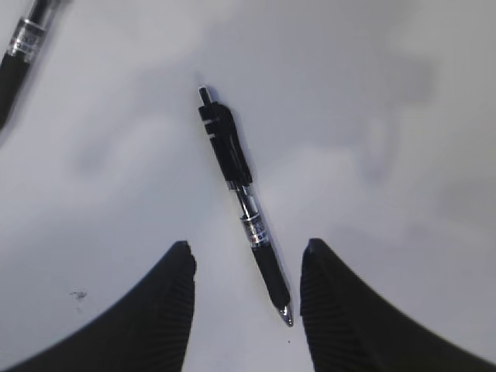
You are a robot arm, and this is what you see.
Operator: What lateral and vertical jog brings the TCP onto the line toward the black pen located at [215, 115]? Measure in mm.
Robot: left 14 millimetres and up 16 millimetres
Operator: Still short of the black pen located at [215, 115] after the jaws advance 200 millimetres straight ahead?
Robot: no
